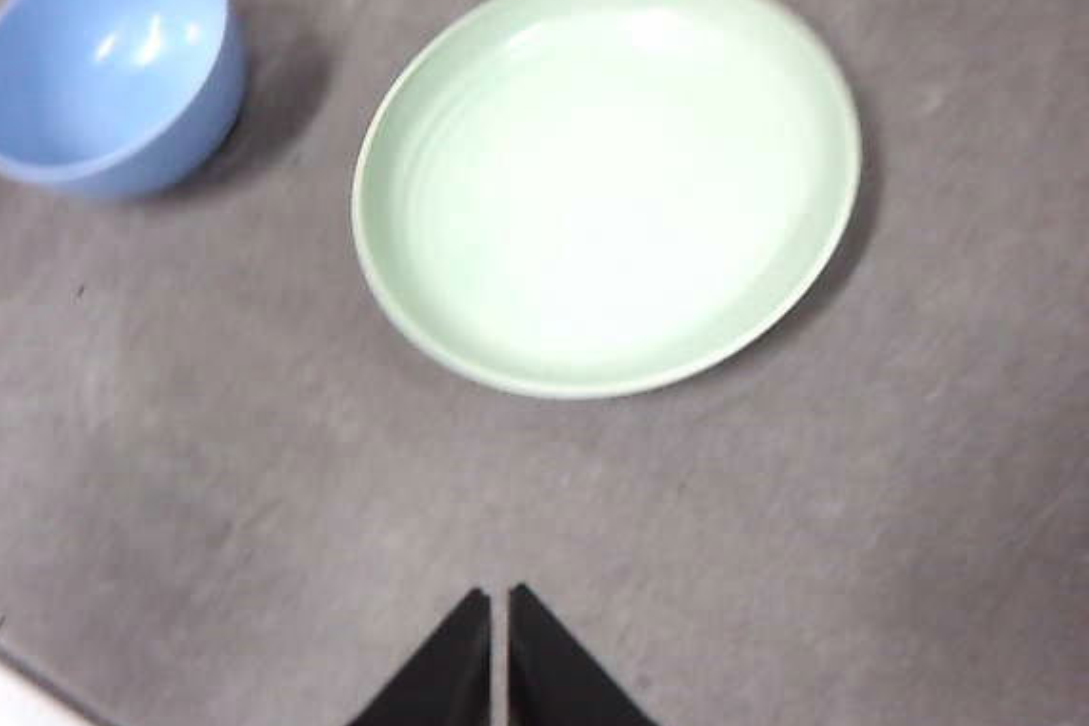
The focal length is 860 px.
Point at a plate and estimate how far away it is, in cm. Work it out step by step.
Location: (608, 172)
Opposite edges: (353, 227), (859, 135)
Size in pixels = √((859 − 353)² + (227 − 135)²) = 514 px
True size ≈ 20.0 cm
Distance from the camera = focal length × true size ÷ size in pixels = 860 × 20.0 ÷ 514 = 33.5 cm
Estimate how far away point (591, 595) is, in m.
0.310
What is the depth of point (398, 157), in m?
0.380
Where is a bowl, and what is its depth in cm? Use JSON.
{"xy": [109, 67], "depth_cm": 44.9}
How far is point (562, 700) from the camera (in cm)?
8.8
